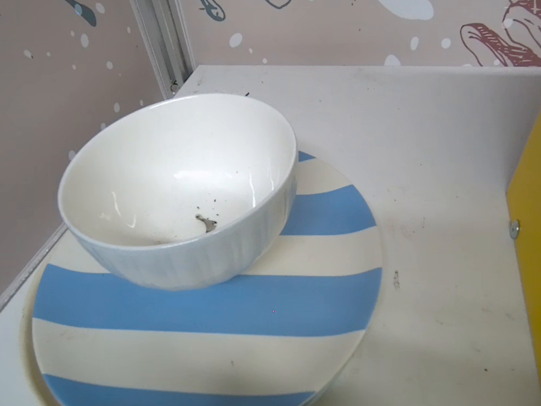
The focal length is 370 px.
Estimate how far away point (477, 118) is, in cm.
30.6
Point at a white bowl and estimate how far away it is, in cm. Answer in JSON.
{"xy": [193, 162], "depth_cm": 23.7}
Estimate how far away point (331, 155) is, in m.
0.300
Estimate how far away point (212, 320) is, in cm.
19.8
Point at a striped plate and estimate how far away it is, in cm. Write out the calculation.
Pixel: (179, 370)
Edge pixels: (42, 373), (381, 257)
Size in the image = √((381 - 42)² + (373 - 257)²) = 358 px
Physical size ≈ 18.4 cm
Distance from the camera = focal length × physical size / size in the image = 370 × 18.4 / 358 = 19.0 cm
